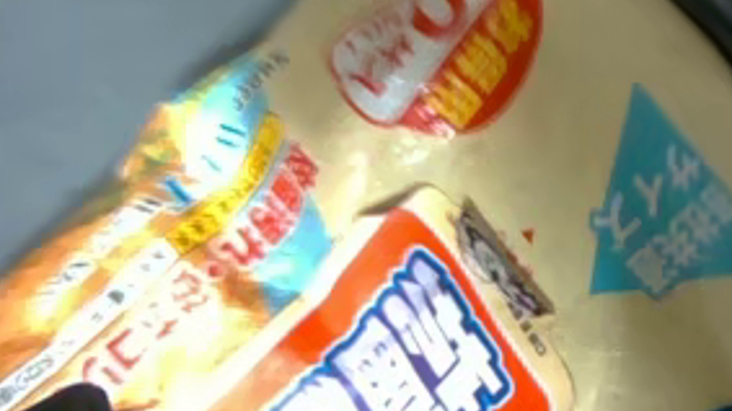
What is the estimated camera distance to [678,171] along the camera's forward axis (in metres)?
0.143

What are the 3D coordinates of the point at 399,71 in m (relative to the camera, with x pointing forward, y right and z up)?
(0.149, 0.006, 0.024)

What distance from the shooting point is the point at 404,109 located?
149 millimetres

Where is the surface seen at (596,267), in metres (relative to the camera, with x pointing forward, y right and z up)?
(0.147, 0.041, -0.011)

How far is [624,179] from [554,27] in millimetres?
30

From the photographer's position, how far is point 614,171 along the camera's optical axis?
14.6cm

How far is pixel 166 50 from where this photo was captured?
17.5 cm

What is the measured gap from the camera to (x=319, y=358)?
14.8 cm

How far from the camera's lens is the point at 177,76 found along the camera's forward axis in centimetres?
17.6

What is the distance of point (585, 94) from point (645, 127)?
0.040ft

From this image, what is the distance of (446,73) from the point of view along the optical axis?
149 mm

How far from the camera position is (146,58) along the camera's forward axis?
175 mm

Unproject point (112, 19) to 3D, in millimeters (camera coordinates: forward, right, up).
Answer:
(174, -49, 37)

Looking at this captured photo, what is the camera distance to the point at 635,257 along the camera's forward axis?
146 millimetres

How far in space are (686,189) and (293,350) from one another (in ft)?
0.242
